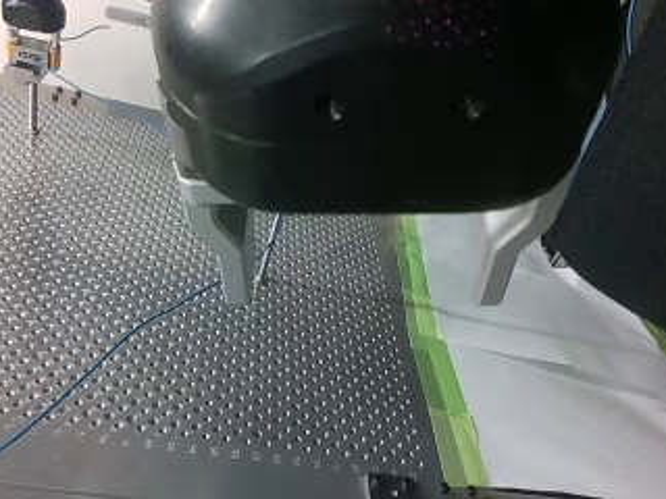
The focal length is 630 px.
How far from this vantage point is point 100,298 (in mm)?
692

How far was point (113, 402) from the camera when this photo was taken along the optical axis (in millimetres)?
592

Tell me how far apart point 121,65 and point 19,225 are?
0.84 meters

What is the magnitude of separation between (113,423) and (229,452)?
0.362ft

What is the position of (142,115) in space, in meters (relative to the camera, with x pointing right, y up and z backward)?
(-0.315, 0.222, -1.046)

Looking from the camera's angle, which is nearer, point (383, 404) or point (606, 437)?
point (383, 404)

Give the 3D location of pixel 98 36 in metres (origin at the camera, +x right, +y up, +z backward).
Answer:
(-0.528, 0.481, -1.432)

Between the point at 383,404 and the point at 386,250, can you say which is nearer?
the point at 383,404

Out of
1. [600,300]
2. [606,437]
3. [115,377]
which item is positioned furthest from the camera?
[600,300]

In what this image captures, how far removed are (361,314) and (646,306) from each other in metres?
0.49

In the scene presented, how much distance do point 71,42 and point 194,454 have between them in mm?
1178

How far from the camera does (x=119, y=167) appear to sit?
0.90 m

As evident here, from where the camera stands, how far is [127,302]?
70.0 cm

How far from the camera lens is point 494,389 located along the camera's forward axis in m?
0.77

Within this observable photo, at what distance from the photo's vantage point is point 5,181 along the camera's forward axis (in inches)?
31.61

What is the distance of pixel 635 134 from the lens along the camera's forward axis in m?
0.99

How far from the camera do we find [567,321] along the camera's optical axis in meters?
0.95

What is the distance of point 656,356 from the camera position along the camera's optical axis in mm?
939

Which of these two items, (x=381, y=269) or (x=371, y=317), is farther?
(x=381, y=269)

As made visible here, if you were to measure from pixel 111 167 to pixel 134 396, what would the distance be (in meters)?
0.41

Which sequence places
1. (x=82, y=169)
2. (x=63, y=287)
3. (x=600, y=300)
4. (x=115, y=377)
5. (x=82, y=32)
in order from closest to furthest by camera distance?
(x=115, y=377)
(x=63, y=287)
(x=82, y=169)
(x=600, y=300)
(x=82, y=32)

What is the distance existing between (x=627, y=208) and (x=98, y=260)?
78.2 centimetres

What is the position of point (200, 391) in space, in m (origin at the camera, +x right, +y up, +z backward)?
(-0.134, -0.144, -0.632)
